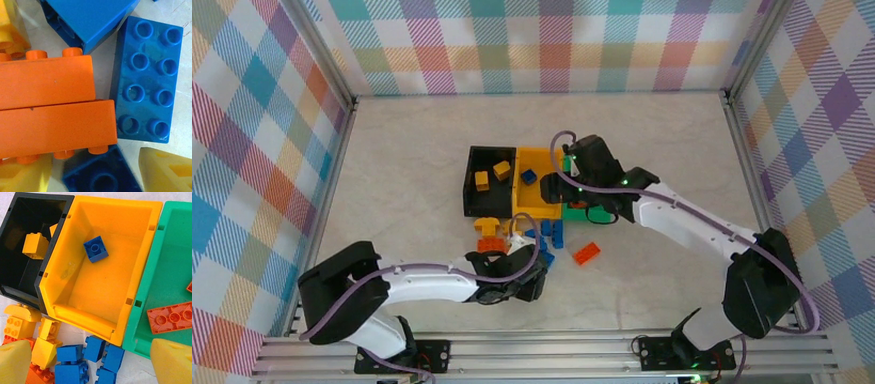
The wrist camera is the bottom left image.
Operator: The yellow lego at pixel (35, 245): how much farther than the point at (12, 349) (millimeters)?
Robot: That's about 207 mm.
Operator: The point at (107, 311): how much farther than the point at (23, 345) (millimeters)?
Robot: That's about 169 mm.
Operator: The blue lego at pixel (95, 248): how much farther than the point at (144, 268) (millimeters)?
Robot: That's about 88 mm.
Operator: The point at (87, 302): how much farther than the point at (75, 227) (millimeters)?
Robot: That's about 36 mm.
